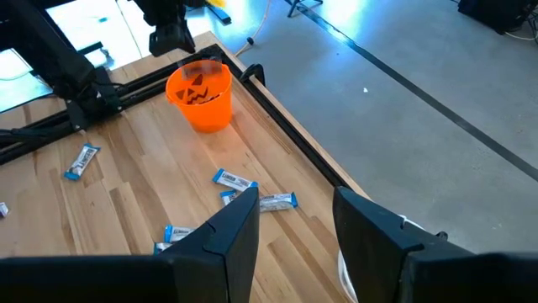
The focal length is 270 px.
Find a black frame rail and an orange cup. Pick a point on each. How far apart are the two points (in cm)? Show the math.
Black frame rail: at (21, 140), depth ≈ 63.2 cm
Orange cup: at (198, 93), depth ≈ 69.5 cm
Difference in the image plane ≈ 41.9 cm
Depth difference = 69.5 − 63.2 = 6.3 cm
Straight-line distance = √(difference in the image plane² + depth difference²) = √(41.9² + 6.3²) = 42.4 cm
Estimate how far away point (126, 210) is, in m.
0.566
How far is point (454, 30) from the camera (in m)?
2.280
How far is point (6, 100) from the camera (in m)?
0.769
